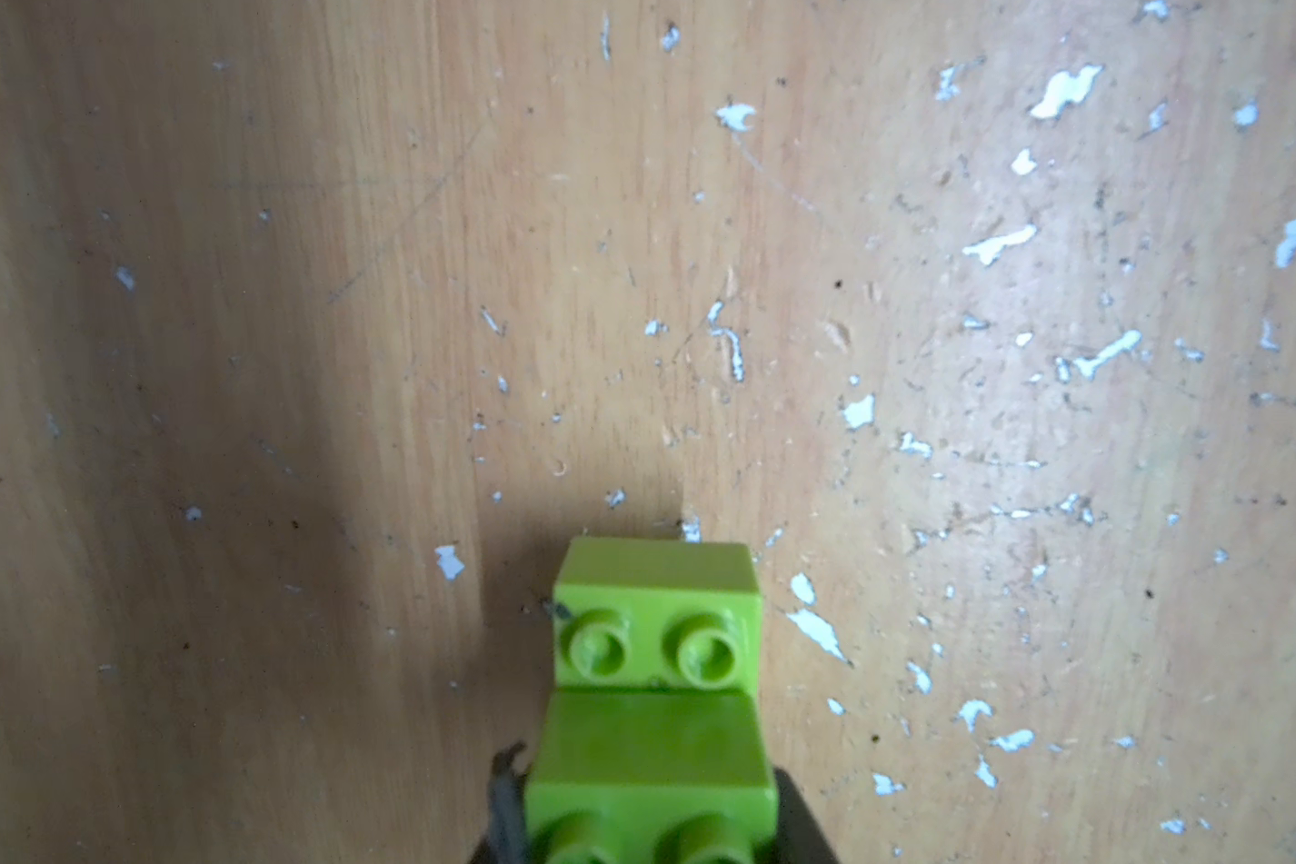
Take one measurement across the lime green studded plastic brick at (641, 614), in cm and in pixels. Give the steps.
Real size ~ 3.0 cm
Edges: (554, 609), (761, 621)
Size in the image = sqrt((761 - 554)**2 + (621 - 609)**2) = 207 px
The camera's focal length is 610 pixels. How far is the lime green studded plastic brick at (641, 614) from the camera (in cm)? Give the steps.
Depth = focal length * real size / size in the image = 610 * 3.0 / 207 = 8.8 cm
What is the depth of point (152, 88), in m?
0.112
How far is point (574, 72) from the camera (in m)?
0.108
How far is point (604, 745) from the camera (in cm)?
7.7
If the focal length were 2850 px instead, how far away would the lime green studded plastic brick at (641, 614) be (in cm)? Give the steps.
Depth = focal length * real size / size in the image = 2850 * 3.0 / 207 = 41.3 cm
